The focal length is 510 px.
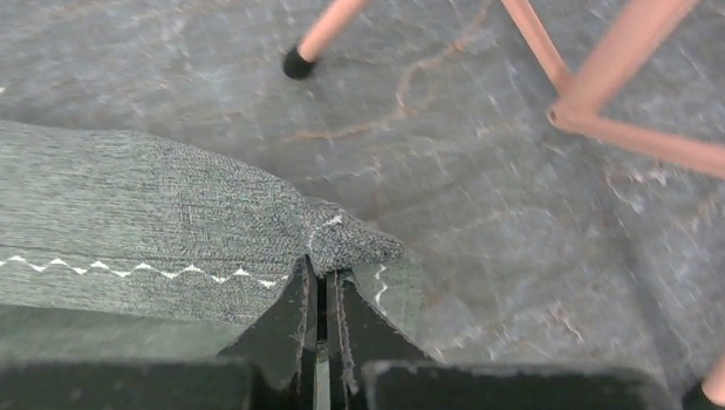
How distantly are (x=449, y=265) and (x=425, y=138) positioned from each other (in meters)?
0.081

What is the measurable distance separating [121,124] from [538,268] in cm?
27.1

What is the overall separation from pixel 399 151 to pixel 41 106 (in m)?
0.238

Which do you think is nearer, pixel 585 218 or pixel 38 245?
pixel 38 245

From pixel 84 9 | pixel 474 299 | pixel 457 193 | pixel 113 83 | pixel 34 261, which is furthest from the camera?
pixel 84 9

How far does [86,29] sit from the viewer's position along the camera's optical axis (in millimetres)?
344

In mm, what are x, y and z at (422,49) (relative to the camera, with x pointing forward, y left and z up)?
(343, -40, 104)

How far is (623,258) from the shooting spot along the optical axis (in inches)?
11.63

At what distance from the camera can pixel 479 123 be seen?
0.325 m

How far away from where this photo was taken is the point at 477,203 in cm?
30.5

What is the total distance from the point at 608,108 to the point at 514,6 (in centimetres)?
12.0

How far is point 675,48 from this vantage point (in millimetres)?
348

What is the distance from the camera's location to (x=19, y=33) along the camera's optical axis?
0.343 m

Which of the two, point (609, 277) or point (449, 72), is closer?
point (609, 277)

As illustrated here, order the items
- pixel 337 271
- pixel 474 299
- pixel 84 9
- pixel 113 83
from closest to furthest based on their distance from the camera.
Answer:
pixel 337 271
pixel 474 299
pixel 113 83
pixel 84 9

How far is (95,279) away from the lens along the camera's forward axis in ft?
0.758

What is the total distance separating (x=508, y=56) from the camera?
343 mm

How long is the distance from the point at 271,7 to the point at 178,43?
69 mm

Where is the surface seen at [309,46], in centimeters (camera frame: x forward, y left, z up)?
(29.6, 3.1, 9.3)

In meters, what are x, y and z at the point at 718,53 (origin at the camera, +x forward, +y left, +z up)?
(0.348, -0.234, 0.100)

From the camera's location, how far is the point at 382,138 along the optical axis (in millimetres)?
319

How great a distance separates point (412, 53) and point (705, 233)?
20.6 cm

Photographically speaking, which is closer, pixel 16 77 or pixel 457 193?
pixel 457 193
